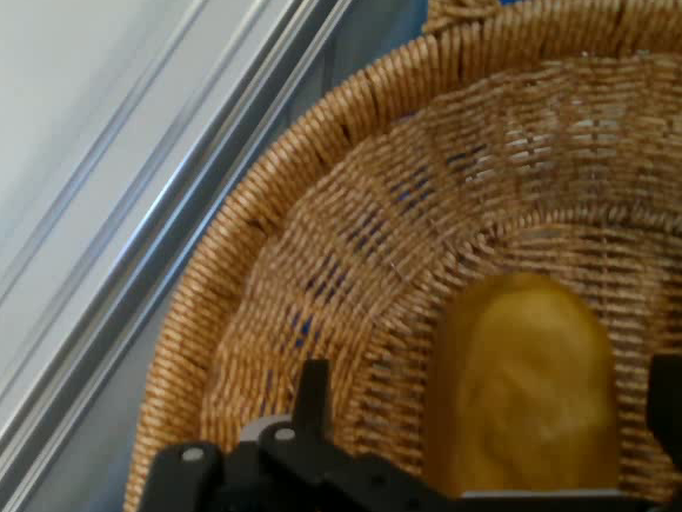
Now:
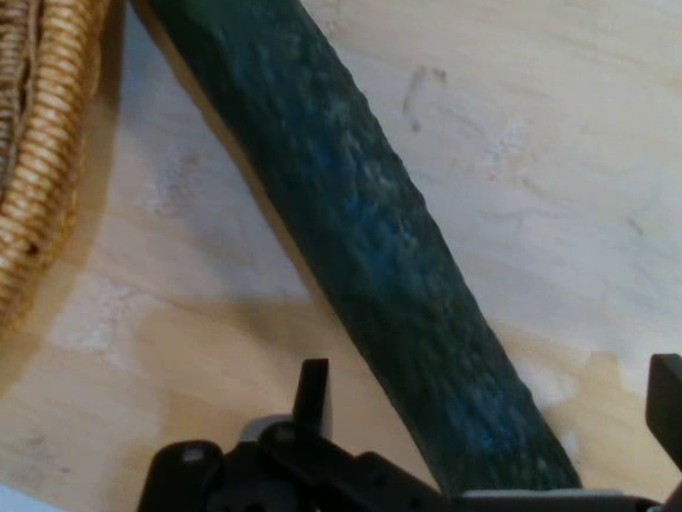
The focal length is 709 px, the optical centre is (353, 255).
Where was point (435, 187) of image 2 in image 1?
out of view
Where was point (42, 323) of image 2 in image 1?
out of view
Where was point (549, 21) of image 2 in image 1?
out of view
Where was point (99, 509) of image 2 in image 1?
out of view
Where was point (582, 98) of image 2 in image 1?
out of view
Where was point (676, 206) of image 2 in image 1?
out of view
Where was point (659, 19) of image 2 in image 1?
out of view
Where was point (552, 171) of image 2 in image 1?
out of view
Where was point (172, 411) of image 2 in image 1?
out of view
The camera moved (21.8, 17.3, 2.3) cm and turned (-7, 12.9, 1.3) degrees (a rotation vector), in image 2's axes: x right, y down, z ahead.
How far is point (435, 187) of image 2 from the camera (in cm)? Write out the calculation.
Same point in image 1: out of view, so can't triangulate
Depth by eye ≈ 23.1 cm
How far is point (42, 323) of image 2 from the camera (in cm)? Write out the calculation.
Same point in image 1: out of view, so can't triangulate
Depth by eye ≈ 23.2 cm
